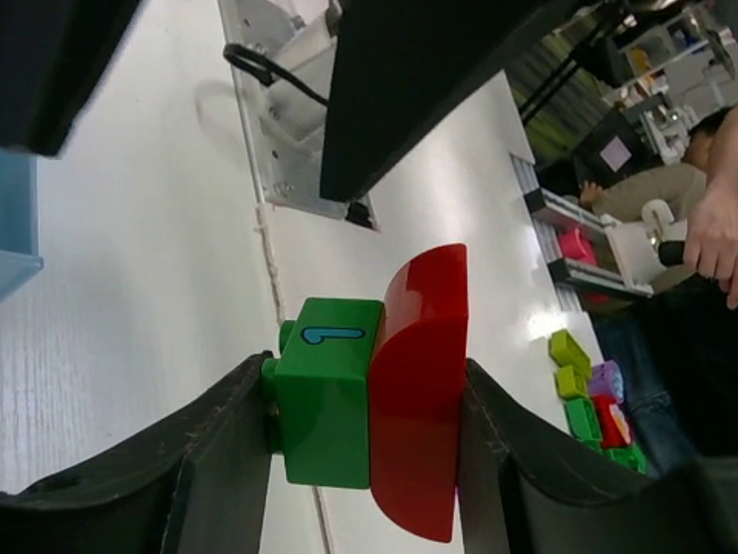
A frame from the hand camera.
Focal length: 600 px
Is the red lego seen at (x=422, y=337) located at the right of the gripper, in this picture? Write 1 for yes and 0 for no.
Answer:
1
Guess how far the red lego seen at (x=422, y=337) is from the lens. [metres] Digits only.
Answer:
0.11
Is the green lego seen at (x=315, y=383) positioned less than 0.05 m from the arm's fingertips? Write 1 for yes and 0 for no.
Answer:
1
